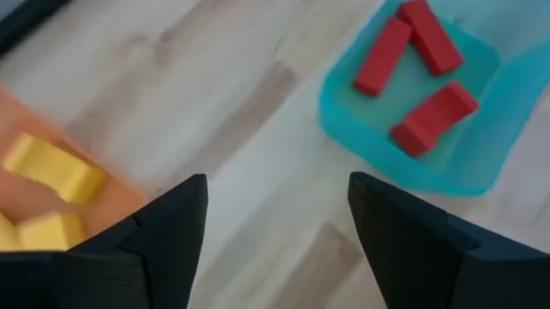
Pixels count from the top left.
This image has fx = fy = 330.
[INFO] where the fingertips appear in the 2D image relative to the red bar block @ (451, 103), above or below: Below.
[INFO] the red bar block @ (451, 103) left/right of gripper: Right.
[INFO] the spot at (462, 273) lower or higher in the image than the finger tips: Lower.
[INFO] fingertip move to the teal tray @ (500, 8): Right: 20.8 centimeters, up: 6.1 centimeters, forward: 20.4 centimeters.
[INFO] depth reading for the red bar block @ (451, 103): 26.5 centimeters.
